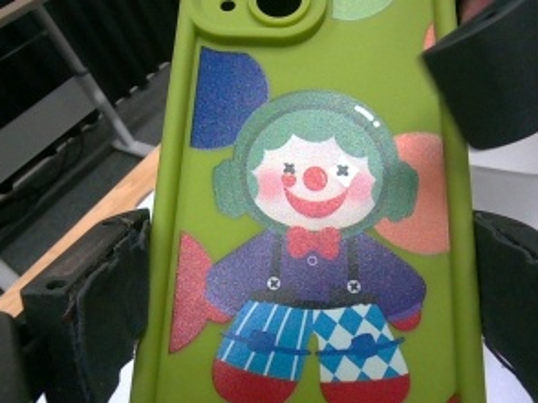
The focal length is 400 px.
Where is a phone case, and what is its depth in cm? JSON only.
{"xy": [313, 339], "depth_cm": 8.1}
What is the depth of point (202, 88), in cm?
9.6
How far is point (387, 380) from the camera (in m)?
0.079
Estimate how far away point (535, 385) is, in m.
0.066
